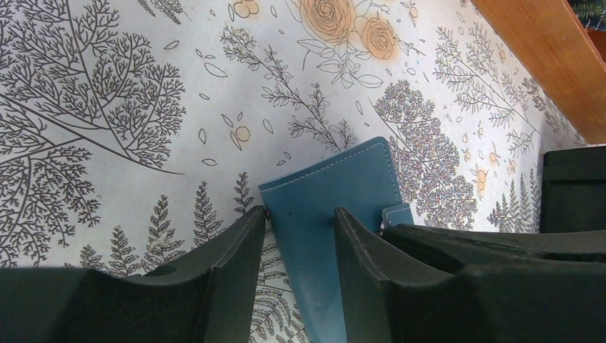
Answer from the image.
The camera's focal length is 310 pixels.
Depth reading at pixel (16, 121)?
10.8 cm
Find the real distance, not the image one, between pixel (458, 36) and pixel (16, 121).
27.7 cm
i need the depth for pixel (217, 243)
9.7 cm
Can you tell me whether pixel (253, 236) or pixel (267, 14) is closer to the camera?
pixel (253, 236)
I'd like the distance from the camera to pixel (458, 36).
24.2 cm
Quick check: how far is pixel (253, 236) from pixel (217, 243)?
2.2 cm
camera to pixel (482, 67) distance pls
25.7 cm
Checking: how far is pixel (586, 176) from pixel (482, 67)?
13.7 cm
